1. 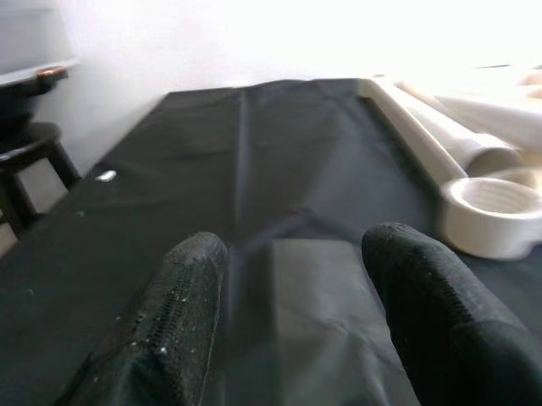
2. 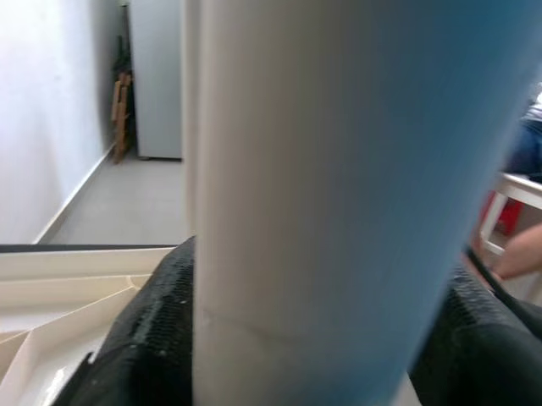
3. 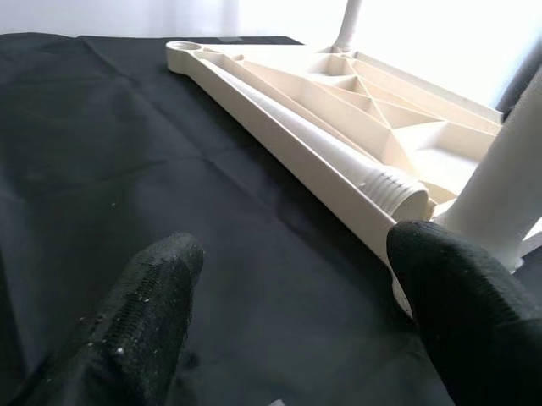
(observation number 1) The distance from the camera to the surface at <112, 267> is 0.270 meters.
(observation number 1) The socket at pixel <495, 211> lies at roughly 0.251 meters from the camera.
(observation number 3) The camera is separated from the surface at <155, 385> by 0.065 meters.
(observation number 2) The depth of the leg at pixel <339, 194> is 0.055 meters.
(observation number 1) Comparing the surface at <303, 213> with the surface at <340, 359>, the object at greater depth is the surface at <303, 213>.
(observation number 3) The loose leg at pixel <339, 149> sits 0.288 meters from the camera.
